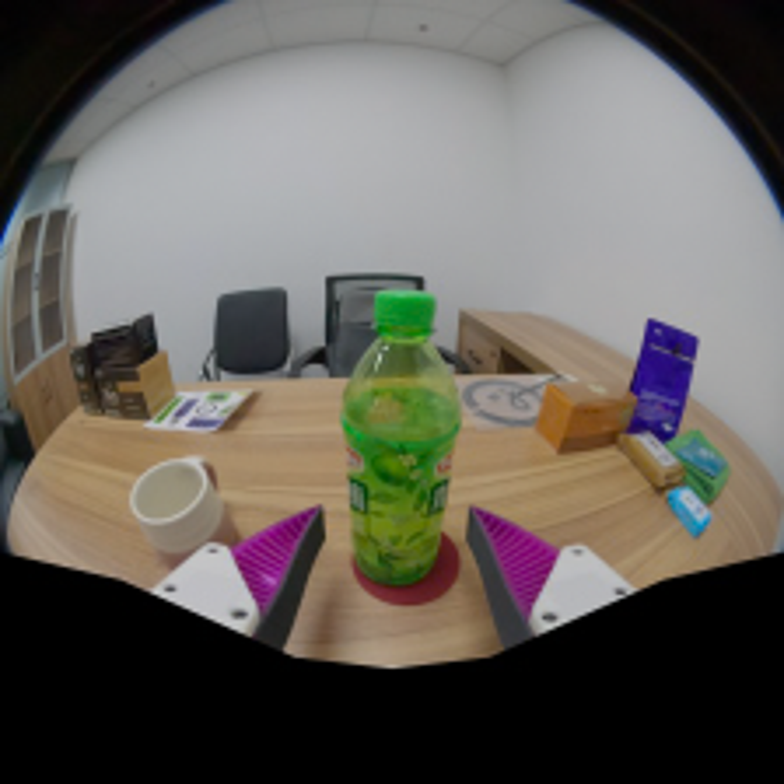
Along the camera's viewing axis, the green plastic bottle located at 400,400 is 13.6 centimetres out.
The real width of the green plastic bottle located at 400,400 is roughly 5.2 centimetres.
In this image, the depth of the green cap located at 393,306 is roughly 13.1 centimetres.
